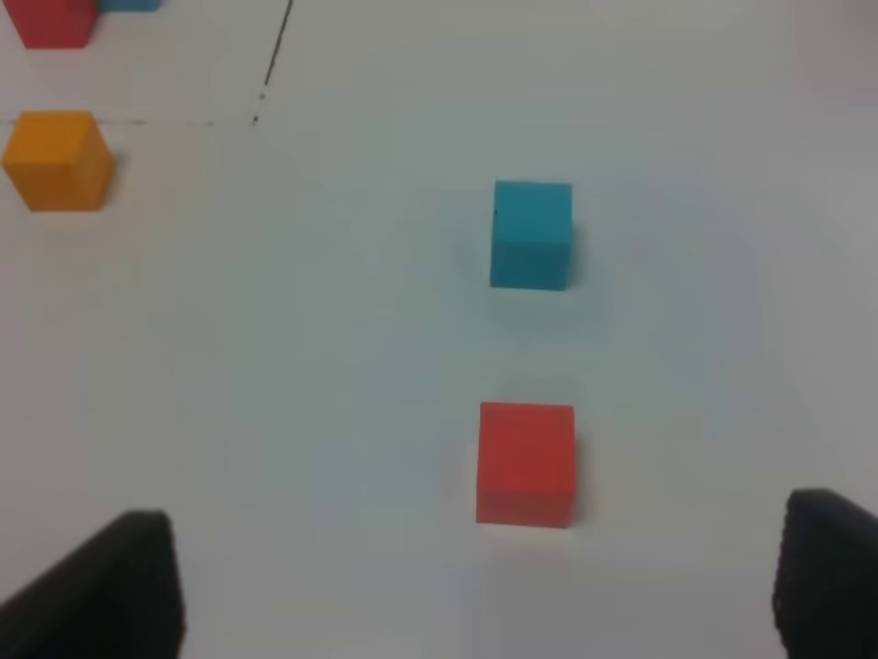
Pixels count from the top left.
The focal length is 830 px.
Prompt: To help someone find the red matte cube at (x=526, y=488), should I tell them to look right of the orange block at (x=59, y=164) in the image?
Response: yes

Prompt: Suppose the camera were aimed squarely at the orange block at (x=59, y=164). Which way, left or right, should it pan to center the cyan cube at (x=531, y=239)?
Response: right

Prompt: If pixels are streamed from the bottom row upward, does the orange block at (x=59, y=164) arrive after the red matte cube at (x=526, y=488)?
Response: yes

